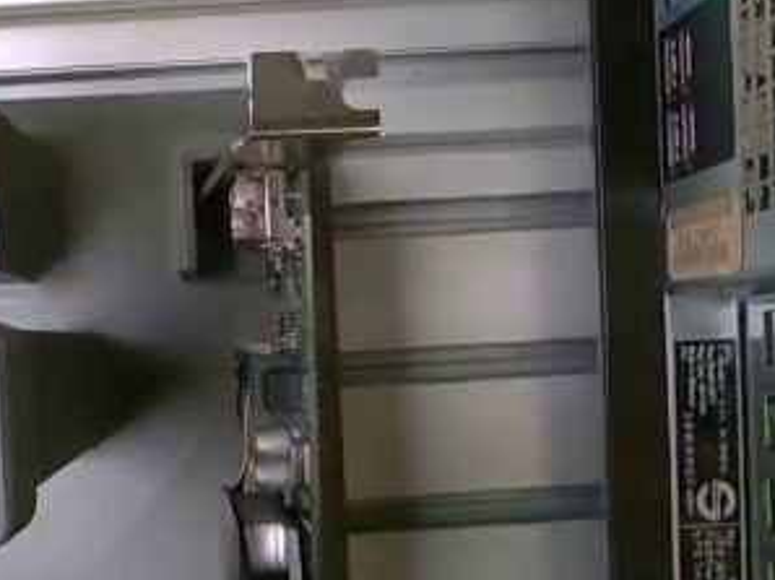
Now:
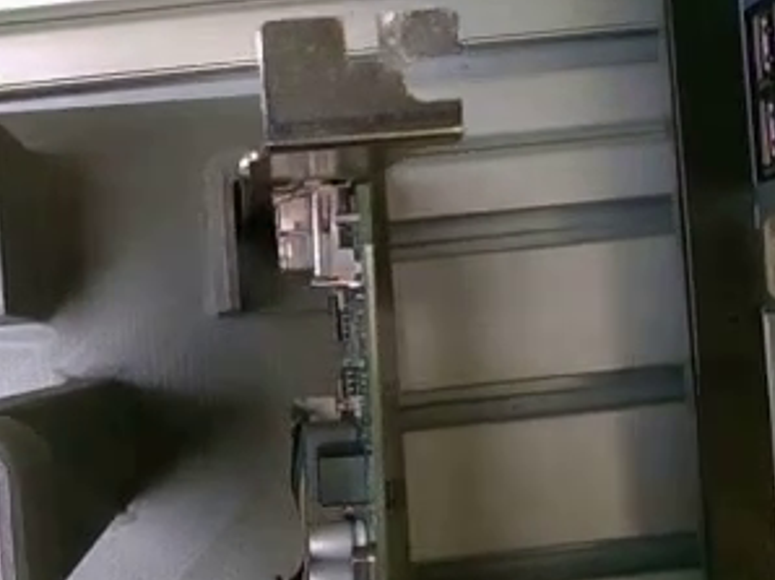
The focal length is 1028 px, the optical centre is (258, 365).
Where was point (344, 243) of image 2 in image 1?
[288, 213]
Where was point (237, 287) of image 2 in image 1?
[195, 252]
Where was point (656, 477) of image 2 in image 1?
[570, 437]
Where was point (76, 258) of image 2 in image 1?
[66, 228]
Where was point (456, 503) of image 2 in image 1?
[393, 454]
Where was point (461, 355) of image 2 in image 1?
[399, 323]
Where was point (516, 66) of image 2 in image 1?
[459, 71]
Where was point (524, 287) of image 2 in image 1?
[459, 266]
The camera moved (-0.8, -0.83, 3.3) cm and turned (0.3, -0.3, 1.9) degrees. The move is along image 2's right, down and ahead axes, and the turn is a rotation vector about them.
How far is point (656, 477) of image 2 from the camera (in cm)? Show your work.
In image 1: (570, 437)
Lens distortion: small
With the camera's turn undone = (570, 437) rotated by (-0.3, 0.3, -1.9) degrees = (578, 432)
Disparity in x = 578 - 656 = -78 px
Pixels from centre = 578 - 258 = 320 px
Depth = (focal length · move right - pixels from centre · move ahead) / disparity = (1028 · (-0.8) - 320 · 3.3) / (-78) = (-822.4 - 1056) / (-78) = -1878.4 / (-78) = 24.1 cm
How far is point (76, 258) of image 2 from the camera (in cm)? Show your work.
In image 1: (66, 228)
Lens distortion: small
With the camera's turn undone = (66, 228) rotated by (-0.3, 0.3, -1.9) degrees = (67, 240)
Disparity in y = 240 - 258 = -18 px
Pixels from centre = 240 - 365 = -125 px
Depth = (focal length · move down - pixels from centre · move ahead) / disparity = (1028 · (-0.83) - (-125) · 3.3) / (-18) = (-853.24 - (-412.5)) / (-18) = -440.74 / (-18) = 24.5 cm
